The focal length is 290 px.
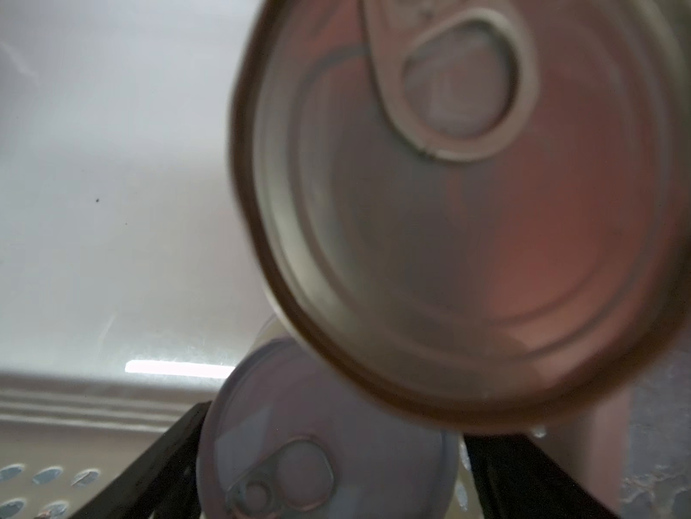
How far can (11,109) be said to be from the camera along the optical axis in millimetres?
130

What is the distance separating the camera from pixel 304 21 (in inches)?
1.62

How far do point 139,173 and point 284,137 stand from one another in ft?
0.436

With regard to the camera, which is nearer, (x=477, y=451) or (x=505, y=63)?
(x=505, y=63)

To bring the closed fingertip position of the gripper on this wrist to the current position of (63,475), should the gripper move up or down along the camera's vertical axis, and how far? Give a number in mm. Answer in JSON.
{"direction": "down", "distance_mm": 33}

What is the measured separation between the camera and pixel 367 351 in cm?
4.5

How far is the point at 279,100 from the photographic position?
4.1cm

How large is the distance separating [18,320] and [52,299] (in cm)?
1.8

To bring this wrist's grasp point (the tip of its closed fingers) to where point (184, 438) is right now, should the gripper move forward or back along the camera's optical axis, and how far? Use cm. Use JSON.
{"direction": "back", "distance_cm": 1.9}

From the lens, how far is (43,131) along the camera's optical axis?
0.132 m

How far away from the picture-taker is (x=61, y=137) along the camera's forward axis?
132 millimetres

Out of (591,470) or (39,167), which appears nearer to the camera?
(591,470)

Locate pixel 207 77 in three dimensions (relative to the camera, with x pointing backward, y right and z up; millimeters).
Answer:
(-138, -67, 82)

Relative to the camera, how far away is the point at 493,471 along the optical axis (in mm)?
81

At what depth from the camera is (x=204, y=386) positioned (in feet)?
0.463

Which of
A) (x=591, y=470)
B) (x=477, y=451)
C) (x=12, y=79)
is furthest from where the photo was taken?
(x=12, y=79)

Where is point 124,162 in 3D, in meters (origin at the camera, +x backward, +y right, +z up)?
(-0.136, -0.106, 0.043)

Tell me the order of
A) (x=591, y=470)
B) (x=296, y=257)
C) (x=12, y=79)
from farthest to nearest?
(x=12, y=79) → (x=591, y=470) → (x=296, y=257)

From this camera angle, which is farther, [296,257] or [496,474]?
[496,474]

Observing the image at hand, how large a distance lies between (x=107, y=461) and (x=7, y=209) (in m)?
0.118

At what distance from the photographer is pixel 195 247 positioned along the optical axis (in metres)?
0.140

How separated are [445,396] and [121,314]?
15.4 centimetres

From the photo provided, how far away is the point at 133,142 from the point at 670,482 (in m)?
0.329

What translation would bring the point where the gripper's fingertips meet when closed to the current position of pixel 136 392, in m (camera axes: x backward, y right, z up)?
(-0.042, -0.099, -0.011)

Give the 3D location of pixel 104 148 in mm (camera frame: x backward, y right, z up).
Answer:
(-134, -115, 49)

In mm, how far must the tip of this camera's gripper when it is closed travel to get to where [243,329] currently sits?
69

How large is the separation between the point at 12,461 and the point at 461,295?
18.9 centimetres
